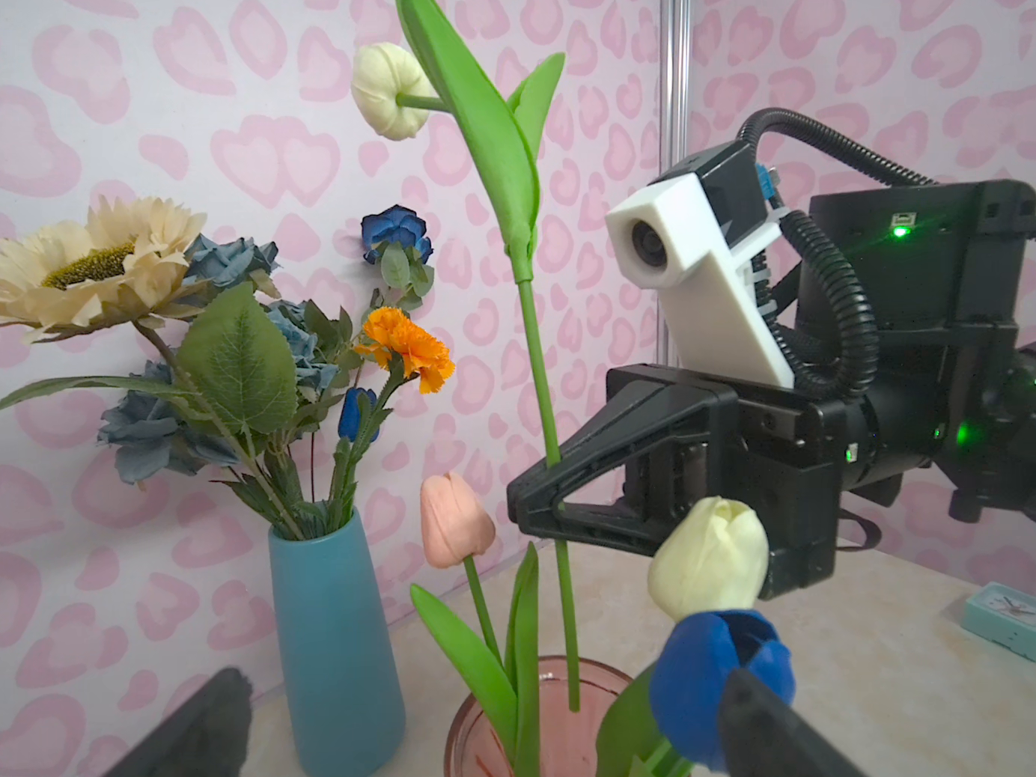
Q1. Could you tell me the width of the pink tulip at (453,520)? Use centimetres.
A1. Close to 3.1 cm.

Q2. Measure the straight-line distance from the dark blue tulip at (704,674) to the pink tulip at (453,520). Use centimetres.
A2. Roughly 12.4 cm in a straight line.

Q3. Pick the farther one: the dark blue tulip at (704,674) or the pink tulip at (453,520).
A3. I'd go with the pink tulip.

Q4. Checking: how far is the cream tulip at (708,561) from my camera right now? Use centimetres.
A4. Roughly 14.7 cm.

